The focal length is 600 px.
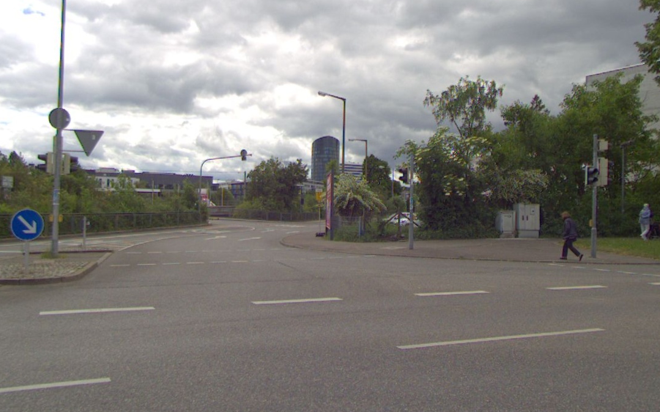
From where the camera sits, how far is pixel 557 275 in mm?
13923

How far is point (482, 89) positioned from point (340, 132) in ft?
62.3

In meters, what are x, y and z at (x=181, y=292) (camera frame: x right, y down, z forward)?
(-2.44, 1.36, 9.72)

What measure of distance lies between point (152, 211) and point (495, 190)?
25.6 m

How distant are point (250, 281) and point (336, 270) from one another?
2.93 meters

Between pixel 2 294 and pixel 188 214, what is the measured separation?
40.7 m

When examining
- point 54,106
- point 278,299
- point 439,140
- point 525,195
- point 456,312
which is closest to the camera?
point 456,312

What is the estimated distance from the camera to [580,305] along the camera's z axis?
9.45 metres

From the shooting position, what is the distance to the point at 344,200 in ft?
109

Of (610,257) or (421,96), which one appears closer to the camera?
(610,257)

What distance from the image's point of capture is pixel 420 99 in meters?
27.9

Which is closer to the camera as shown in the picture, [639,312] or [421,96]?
[639,312]

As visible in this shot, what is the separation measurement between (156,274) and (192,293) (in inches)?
118

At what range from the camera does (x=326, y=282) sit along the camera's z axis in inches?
456

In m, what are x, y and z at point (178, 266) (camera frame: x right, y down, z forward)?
(-3.54, 1.35, 13.88)

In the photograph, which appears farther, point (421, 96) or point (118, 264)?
point (421, 96)

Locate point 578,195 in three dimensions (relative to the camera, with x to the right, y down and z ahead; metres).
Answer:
(11.45, -0.46, 28.76)

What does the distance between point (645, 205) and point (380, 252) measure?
17.6 m

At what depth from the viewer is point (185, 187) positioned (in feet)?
171

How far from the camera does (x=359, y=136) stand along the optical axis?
224 ft

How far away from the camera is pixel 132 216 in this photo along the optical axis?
39510mm

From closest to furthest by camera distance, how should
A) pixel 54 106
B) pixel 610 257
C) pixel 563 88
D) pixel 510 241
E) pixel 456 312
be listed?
pixel 456 312, pixel 54 106, pixel 610 257, pixel 510 241, pixel 563 88

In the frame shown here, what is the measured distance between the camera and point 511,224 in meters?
26.4
